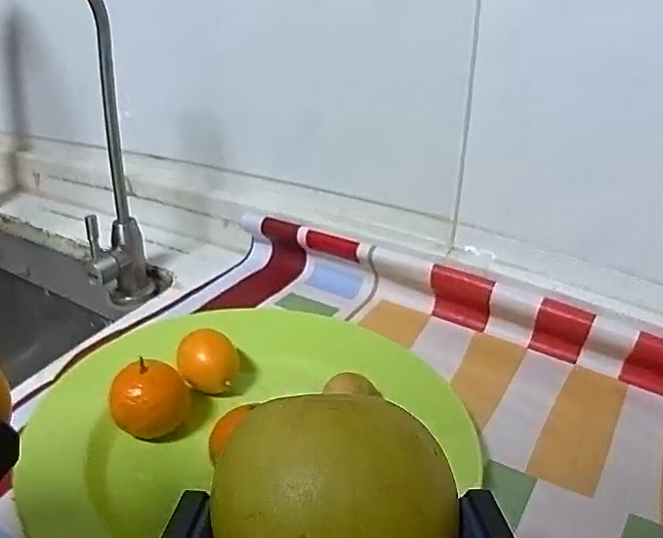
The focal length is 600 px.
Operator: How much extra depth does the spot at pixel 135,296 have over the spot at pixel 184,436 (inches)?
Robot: approximately 6.2 inches
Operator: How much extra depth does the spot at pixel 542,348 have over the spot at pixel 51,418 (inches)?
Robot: approximately 3.9 inches
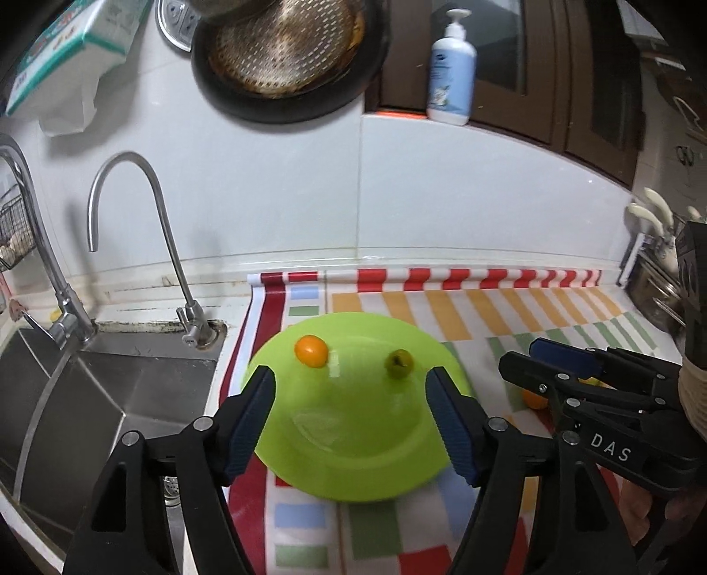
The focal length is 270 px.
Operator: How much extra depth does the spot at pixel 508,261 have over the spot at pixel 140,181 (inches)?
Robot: approximately 5.5 inches
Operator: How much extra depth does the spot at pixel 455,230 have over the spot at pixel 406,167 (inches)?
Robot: approximately 2.4 inches
